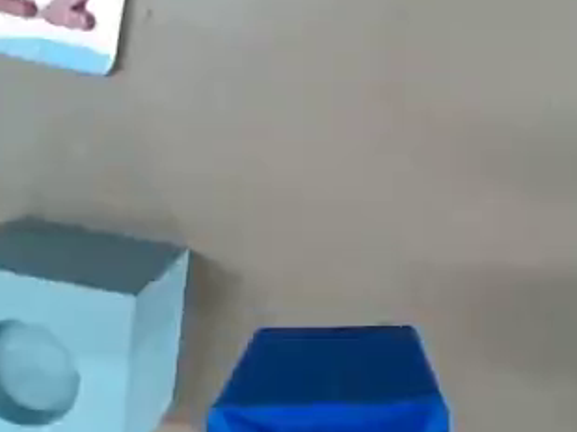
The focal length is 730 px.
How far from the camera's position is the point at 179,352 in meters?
0.392

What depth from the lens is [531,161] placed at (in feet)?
1.131

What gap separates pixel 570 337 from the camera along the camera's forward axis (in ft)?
1.177

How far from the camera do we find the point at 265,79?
14.02 inches

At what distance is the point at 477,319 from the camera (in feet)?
1.194

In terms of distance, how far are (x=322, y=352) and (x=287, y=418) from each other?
40 mm

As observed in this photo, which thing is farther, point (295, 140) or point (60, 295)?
point (295, 140)

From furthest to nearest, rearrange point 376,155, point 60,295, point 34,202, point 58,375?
point 34,202
point 376,155
point 58,375
point 60,295

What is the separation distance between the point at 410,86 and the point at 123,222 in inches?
6.31

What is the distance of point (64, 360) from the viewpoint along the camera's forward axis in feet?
1.071

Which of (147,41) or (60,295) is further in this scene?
(147,41)

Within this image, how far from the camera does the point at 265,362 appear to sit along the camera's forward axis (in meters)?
0.169

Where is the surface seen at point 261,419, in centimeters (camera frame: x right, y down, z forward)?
(-0.5, 3.9, 13.6)

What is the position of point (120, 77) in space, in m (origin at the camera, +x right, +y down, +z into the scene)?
(-0.080, -0.067, 0.366)

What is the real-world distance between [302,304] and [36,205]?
0.145 metres

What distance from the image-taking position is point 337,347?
18.0cm

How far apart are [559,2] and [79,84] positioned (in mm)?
233

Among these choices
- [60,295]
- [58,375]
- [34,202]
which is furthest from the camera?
[34,202]

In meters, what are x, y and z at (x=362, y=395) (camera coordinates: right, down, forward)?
(0.015, 0.036, 0.141)

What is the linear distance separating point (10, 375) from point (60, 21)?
0.165m

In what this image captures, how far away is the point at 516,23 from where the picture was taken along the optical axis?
1.094 feet

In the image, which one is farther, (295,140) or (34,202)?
(34,202)

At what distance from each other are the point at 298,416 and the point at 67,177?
27.5 cm
